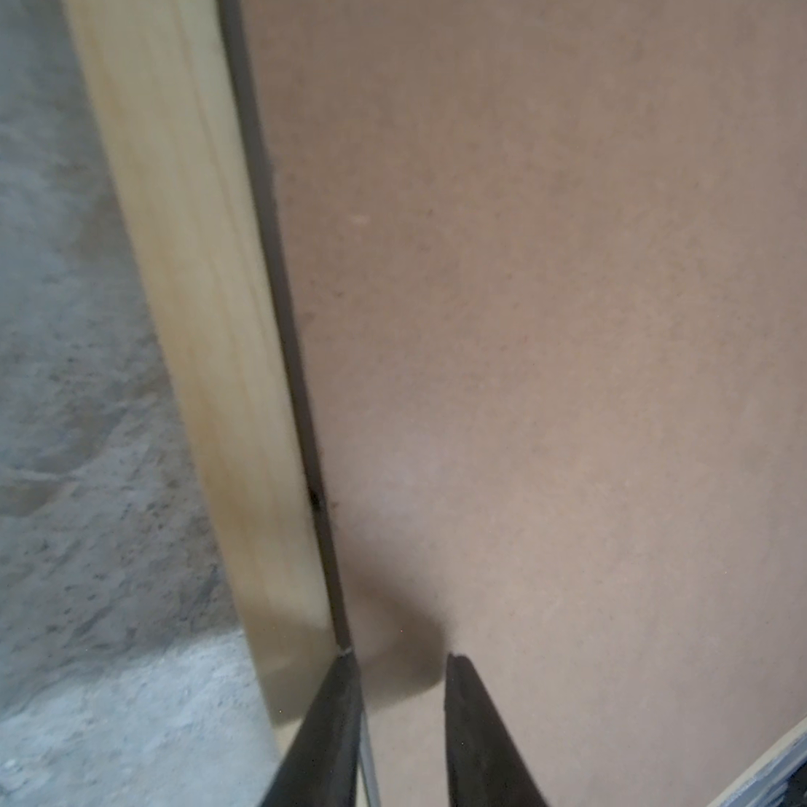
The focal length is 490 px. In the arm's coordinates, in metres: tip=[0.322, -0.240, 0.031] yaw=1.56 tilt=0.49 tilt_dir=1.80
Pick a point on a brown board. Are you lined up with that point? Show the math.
Brown board: pixel (674, 186)
Going straight down, the gripper lands at: (378, 634)
Gap right in the picture: about 0.059 m
Gap up in the picture: about 0.083 m
Picture right, in the arm's axes = (cos(yaw), sin(yaw)) = (cos(1.56), sin(1.56)) = (0.011, 1.000)
Picture up, in the arm's axes = (-sin(yaw), cos(yaw)) = (-1.000, 0.011)
Move = gap right * picture right + gap up * picture up = 0.059 * (0.011, 1.000) + 0.083 * (-1.000, 0.011) = (-0.082, 0.060) m
Goal = tip + move = (0.322, -0.240) + (-0.082, 0.060) = (0.240, -0.180) m
Distance to move = sqrt((-0.082)^2 + 0.060^2) = 0.102 m
Lined up (within 0.02 m)? 0.102 >= 0.02, so no
